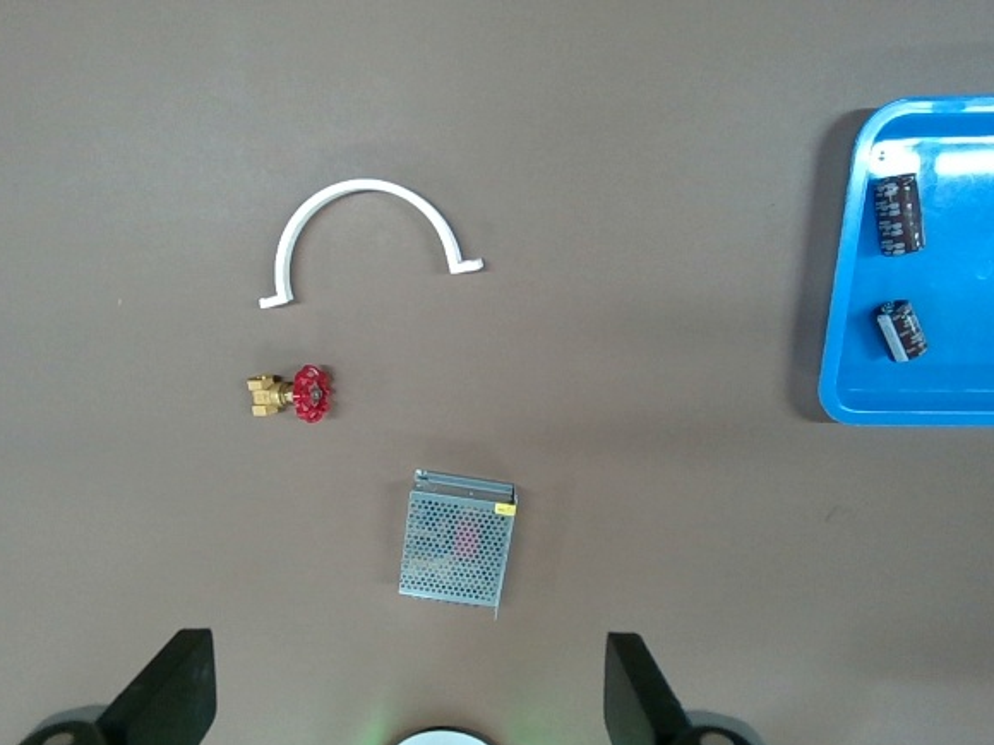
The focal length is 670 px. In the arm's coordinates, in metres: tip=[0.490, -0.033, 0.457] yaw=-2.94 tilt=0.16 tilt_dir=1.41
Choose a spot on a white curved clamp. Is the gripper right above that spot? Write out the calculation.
White curved clamp: at (458, 266)
Spot straight below the gripper: (468, 365)
Gap right in the picture ≈ -0.007 m
Gap up in the picture ≈ 0.090 m
Picture right, in the arm's axes = (cos(yaw), sin(yaw)) = (cos(-2.94), sin(-2.94)) = (-0.980, -0.200)
Picture up, in the arm's axes = (-sin(yaw), cos(yaw)) = (0.200, -0.980)
Move = gap right × picture right + gap up × picture up = -0.007 × (-0.980, -0.200) + 0.090 × (0.200, -0.980) = (0.025, -0.087) m
Goal = tip + move = (0.490, -0.033) + (0.025, -0.087) = (0.515, -0.120) m
Distance to move = √(0.025² + (-0.087)²) = 0.091 m
Lined up (within 0.02 m)? 0.091 ≥ 0.02, so no
